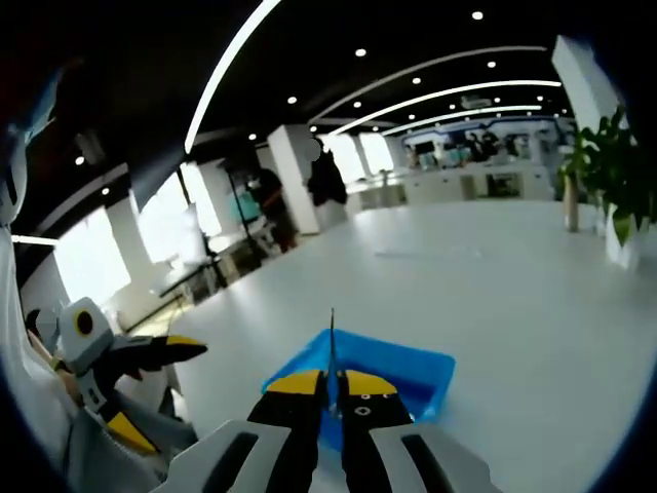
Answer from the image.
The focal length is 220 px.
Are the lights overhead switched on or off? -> The lights overhead are switched on.
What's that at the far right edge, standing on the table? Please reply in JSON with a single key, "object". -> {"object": "leafy green plant in a white pot"}
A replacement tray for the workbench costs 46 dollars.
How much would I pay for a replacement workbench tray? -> 46 dollars
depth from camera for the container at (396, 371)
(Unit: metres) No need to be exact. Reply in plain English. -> The container at (396, 371) has a depth from the camera of 0.2m.
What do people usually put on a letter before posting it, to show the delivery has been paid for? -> a postage stamp
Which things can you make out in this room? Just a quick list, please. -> white table, blue tray, grippers, potted plant, windows, ceiling lights, people
